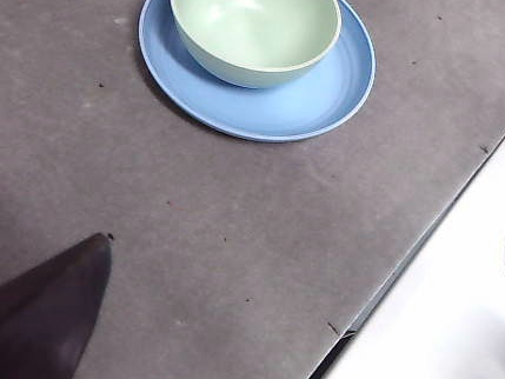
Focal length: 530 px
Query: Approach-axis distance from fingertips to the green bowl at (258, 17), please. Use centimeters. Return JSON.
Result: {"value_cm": 38.5}
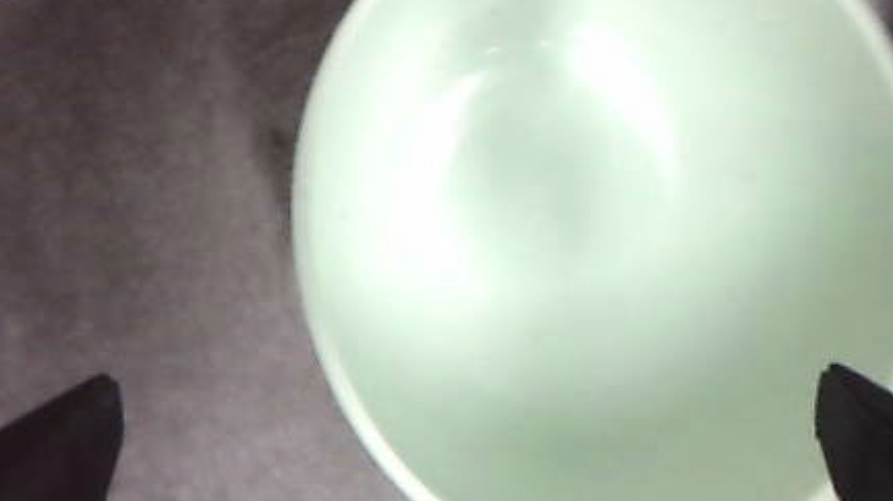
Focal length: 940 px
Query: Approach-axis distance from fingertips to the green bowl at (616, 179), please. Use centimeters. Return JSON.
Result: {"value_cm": 12.1}
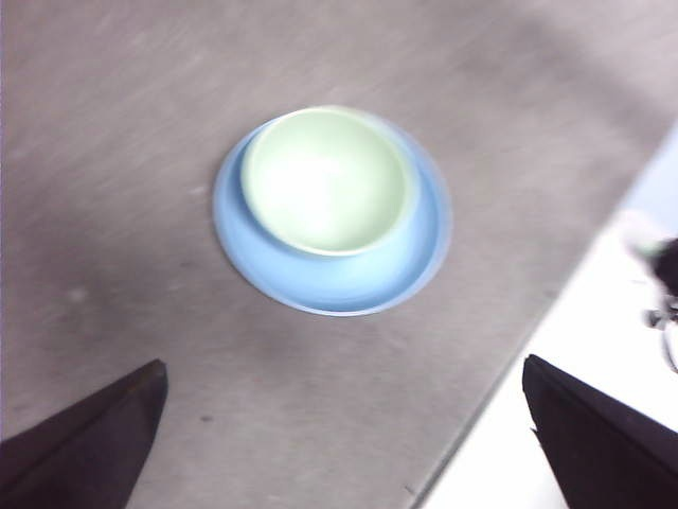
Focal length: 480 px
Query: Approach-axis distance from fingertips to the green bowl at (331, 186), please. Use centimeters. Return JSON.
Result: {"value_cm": 34.0}
